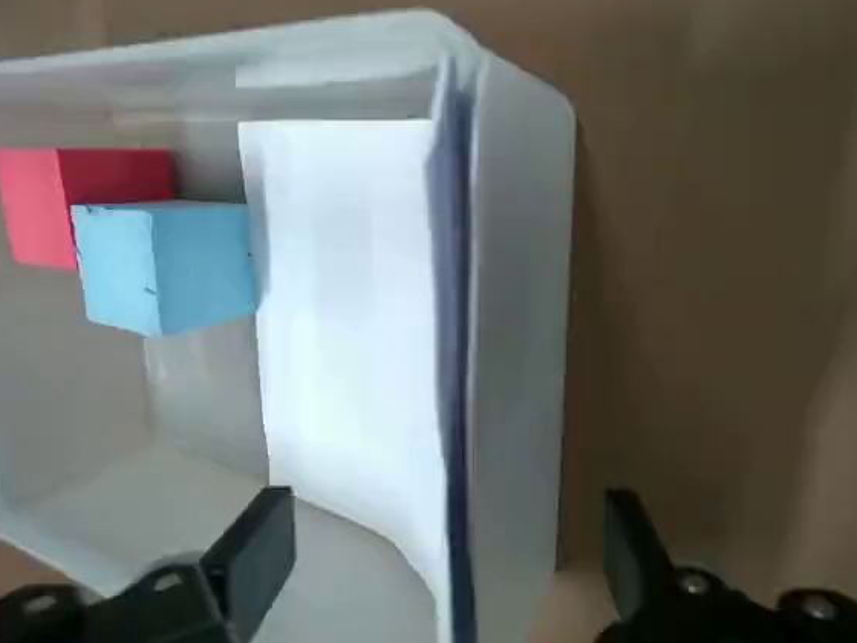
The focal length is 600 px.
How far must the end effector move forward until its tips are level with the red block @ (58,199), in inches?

5.8 inches.

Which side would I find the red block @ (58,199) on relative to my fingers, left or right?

Left.

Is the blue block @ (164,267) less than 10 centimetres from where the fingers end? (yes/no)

No.

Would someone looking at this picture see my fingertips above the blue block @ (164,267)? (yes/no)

No.

